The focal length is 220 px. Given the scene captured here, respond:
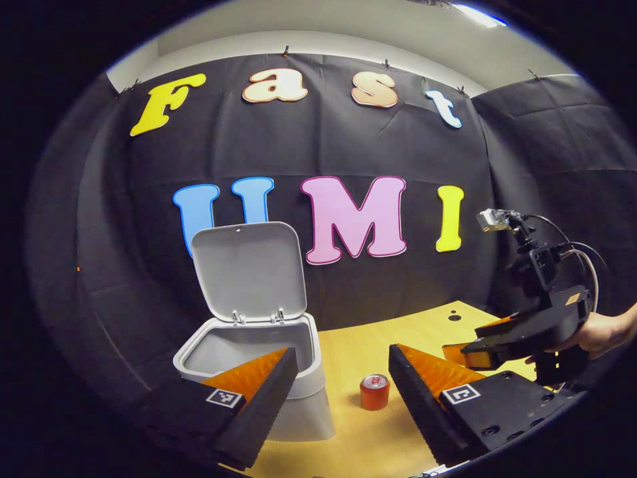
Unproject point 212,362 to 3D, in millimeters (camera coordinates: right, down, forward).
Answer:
(-197, 241, 280)

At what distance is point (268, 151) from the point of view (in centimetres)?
60.7

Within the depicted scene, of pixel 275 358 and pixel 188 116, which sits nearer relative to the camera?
pixel 275 358

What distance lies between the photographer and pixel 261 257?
1.174 feet

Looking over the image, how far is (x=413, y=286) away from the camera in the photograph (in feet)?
2.471

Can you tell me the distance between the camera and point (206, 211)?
0.599m

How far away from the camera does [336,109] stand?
1.990 ft

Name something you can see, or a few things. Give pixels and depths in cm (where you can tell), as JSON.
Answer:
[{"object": "bin", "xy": [298, 414]}, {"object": "can", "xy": [374, 390], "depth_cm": 30.7}]

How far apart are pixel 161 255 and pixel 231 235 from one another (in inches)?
19.61

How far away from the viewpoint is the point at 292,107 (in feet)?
1.927

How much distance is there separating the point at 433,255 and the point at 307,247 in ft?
1.594

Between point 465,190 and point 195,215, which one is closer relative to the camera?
point 195,215

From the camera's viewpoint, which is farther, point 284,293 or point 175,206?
point 175,206

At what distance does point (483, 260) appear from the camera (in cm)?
77.2

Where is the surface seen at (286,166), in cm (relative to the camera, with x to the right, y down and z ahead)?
(-10.3, -25.5, 62.6)

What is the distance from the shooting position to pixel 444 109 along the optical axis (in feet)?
2.138

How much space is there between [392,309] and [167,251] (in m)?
0.883

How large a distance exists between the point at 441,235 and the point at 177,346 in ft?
4.112
